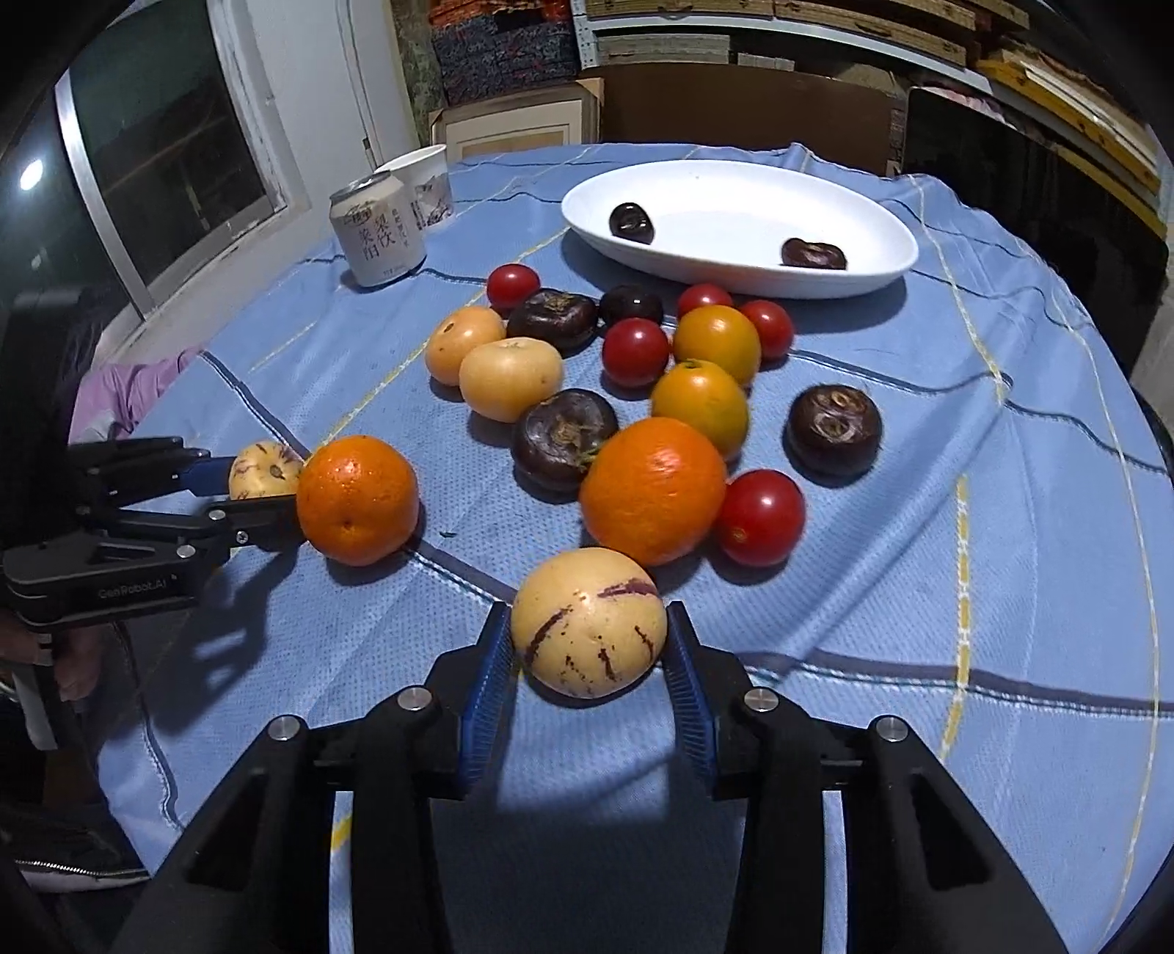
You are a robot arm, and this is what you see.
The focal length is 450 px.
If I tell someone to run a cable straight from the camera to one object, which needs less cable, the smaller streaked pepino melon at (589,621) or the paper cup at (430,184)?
The smaller streaked pepino melon.

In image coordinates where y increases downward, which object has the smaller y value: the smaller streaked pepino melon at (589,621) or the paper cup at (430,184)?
The paper cup.

